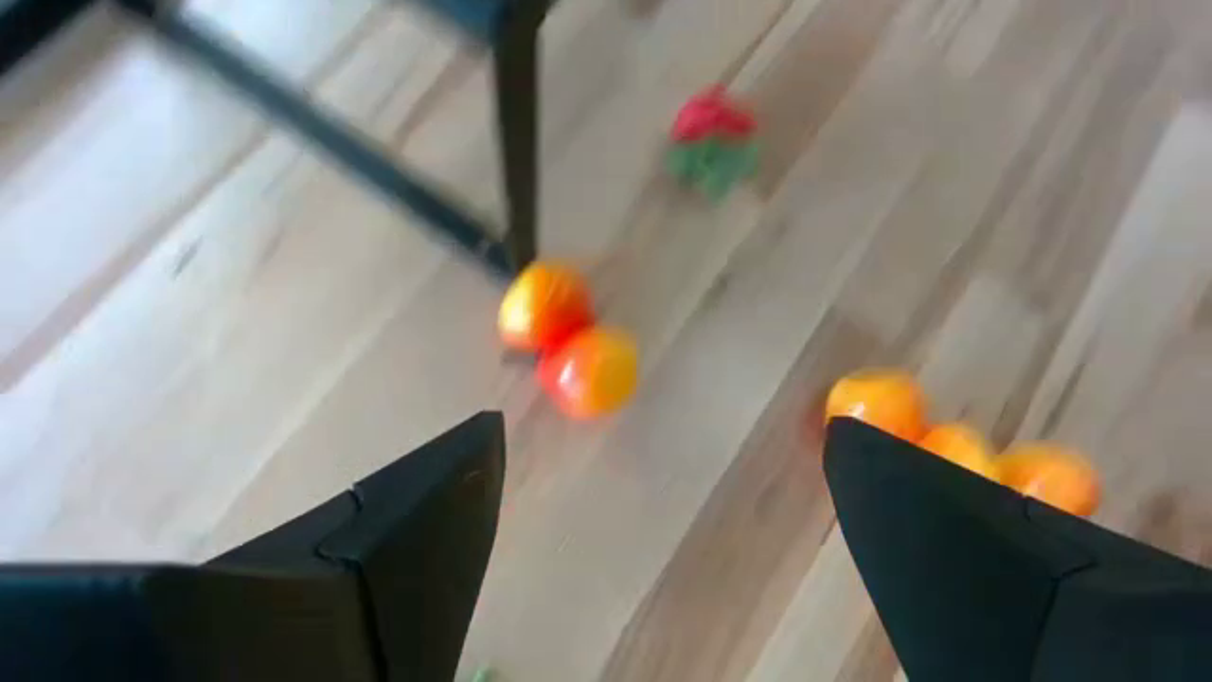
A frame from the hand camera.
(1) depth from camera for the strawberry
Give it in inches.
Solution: around 9.3 inches
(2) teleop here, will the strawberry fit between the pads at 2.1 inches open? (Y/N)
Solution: Y
